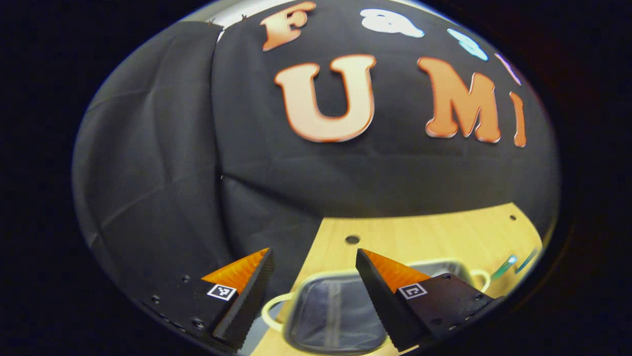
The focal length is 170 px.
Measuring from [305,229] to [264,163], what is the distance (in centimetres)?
36.5

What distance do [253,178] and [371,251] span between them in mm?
530

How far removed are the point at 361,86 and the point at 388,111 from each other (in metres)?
0.121

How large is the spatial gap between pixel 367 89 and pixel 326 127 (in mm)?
194

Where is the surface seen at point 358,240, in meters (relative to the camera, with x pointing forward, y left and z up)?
(0.529, -0.151, -0.251)

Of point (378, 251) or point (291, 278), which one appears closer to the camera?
point (378, 251)

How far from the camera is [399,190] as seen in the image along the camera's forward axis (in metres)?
0.522

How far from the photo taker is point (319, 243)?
538 mm

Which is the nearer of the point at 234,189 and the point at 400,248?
the point at 400,248

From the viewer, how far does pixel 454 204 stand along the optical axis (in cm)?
46.8

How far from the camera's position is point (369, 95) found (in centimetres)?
41.7

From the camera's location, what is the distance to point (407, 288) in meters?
0.062

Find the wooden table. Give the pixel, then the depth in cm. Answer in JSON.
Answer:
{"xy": [422, 240], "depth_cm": 44.5}

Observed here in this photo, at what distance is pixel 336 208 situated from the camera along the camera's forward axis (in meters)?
0.628

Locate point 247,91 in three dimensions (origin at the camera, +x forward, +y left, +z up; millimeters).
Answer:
(501, 257, 374)

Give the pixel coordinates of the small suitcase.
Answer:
(335,316)

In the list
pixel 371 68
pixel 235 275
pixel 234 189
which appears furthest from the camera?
pixel 234 189

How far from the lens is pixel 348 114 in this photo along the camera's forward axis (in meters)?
0.450

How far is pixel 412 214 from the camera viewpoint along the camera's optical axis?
54.8cm
